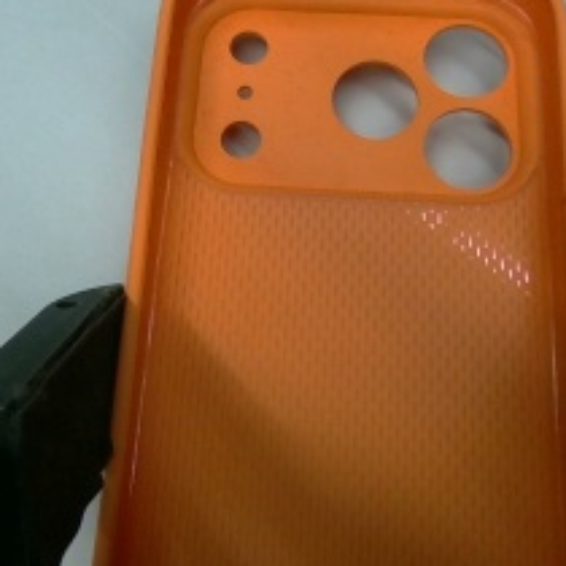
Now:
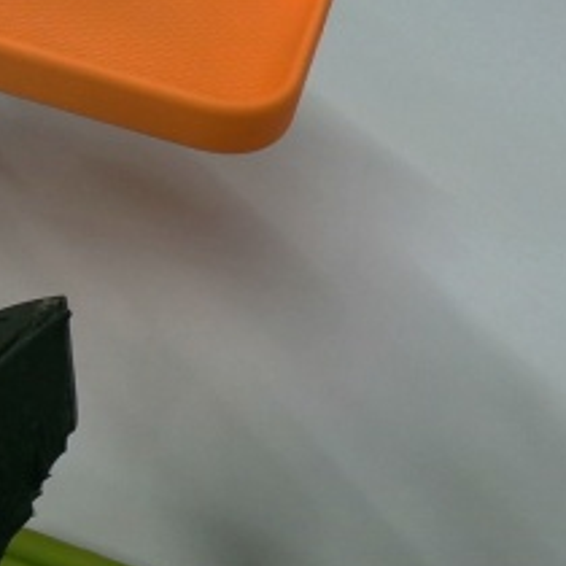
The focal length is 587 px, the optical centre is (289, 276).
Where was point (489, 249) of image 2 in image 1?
out of view
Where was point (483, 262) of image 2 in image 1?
out of view
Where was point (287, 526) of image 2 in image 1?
out of view
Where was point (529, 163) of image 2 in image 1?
out of view
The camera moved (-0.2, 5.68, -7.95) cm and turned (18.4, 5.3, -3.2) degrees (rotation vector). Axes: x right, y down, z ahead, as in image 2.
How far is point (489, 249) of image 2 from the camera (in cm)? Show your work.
Match in image 1: out of view, so can't triangulate
Estimated depth ≈ 18.2 cm
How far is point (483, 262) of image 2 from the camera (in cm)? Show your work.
Match in image 1: out of view, so can't triangulate
Estimated depth ≈ 17.9 cm
